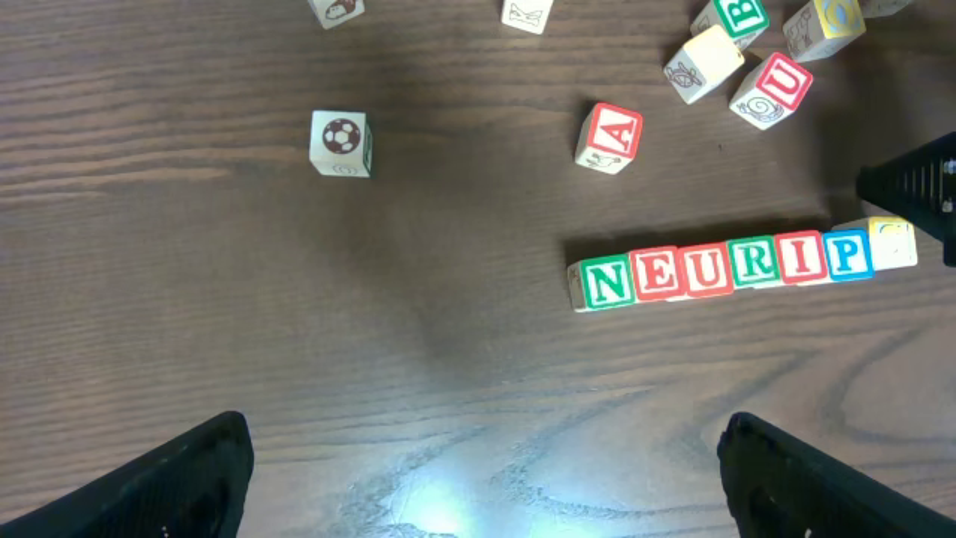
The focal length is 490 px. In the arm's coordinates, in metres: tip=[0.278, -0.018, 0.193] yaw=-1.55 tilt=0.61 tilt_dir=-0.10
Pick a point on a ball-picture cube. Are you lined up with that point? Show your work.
Ball-picture cube: at (342, 141)
Spot straight below the gripper: (453, 375)
Gap right in the image ≈ -0.065 m
Gap up in the image ≈ 0.131 m
Image right, in the arm's axes = (cos(yaw), sin(yaw)) = (cos(-1.55), sin(-1.55)) = (0.021, -1.000)
Image up, in the arm's axes = (-sin(yaw), cos(yaw)) = (1.000, 0.021)
Move = gap right × image right + gap up × image up = -0.065 × (0.021, -1.000) + 0.131 × (1.000, 0.021) = (0.130, 0.068) m
Target = tip + move = (0.278, -0.018) + (0.130, 0.068) = (0.408, 0.050) m
Distance to move = √(0.130² + 0.068²) = 0.147 m
Lined up (within 0.02 m)? 0.147 ≥ 0.02, so no
